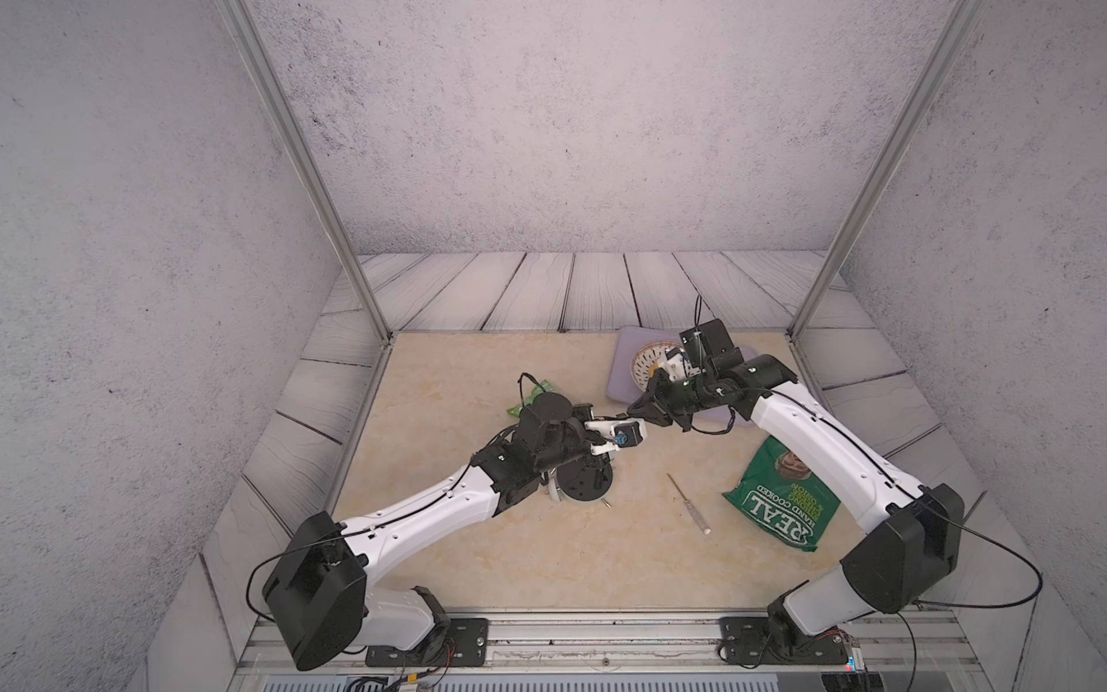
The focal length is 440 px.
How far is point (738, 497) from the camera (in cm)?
89.5
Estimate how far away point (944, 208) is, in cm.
77.9
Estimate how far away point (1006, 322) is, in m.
0.67
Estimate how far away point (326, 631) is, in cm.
40.9
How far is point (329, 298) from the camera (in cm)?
100.5
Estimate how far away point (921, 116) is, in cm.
81.6
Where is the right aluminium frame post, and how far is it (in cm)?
(966, 11), 70.6 cm
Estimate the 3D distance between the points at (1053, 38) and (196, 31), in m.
1.23
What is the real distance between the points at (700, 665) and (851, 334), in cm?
80.0
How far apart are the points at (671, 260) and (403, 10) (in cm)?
73.1
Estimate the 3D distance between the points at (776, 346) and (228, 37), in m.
1.33
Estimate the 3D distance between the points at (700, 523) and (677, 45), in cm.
88.7
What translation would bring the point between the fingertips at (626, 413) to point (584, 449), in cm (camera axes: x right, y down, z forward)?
-7.9, 4.3, -11.2
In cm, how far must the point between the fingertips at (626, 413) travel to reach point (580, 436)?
14.5
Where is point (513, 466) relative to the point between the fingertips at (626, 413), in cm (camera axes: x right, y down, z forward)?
-17.9, 5.2, -18.4
